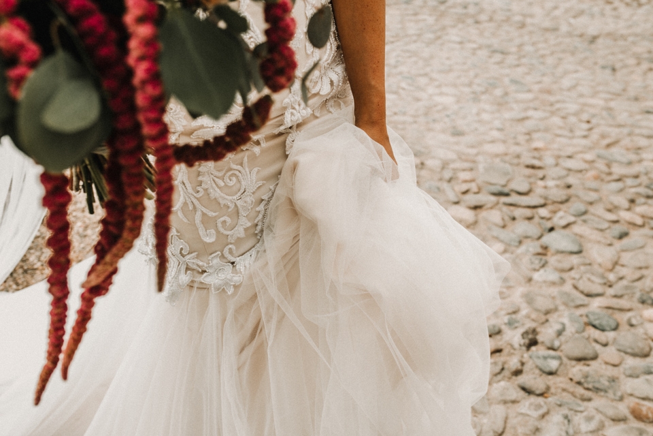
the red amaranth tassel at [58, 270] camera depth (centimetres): 45.0
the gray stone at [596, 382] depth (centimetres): 114.6
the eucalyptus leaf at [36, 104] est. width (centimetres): 6.9
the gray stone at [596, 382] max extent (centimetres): 10.7
